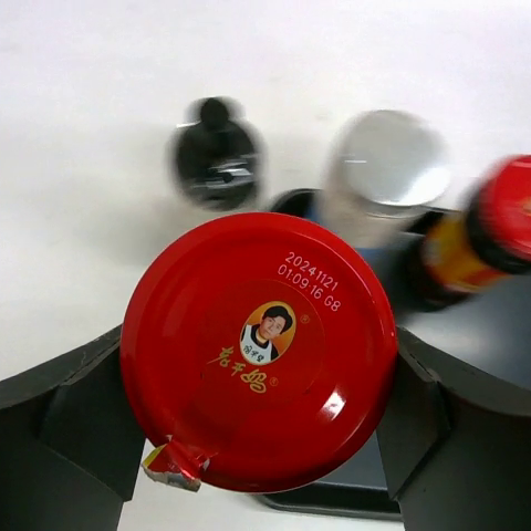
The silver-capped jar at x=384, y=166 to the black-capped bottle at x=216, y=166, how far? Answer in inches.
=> 3.8
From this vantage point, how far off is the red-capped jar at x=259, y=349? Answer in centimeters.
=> 9.9
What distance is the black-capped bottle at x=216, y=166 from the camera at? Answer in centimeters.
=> 25.3
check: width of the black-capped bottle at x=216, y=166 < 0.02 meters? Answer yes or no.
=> no
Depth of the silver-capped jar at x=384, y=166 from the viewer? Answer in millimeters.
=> 225
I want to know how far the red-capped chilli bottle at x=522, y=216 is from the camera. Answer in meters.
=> 0.242
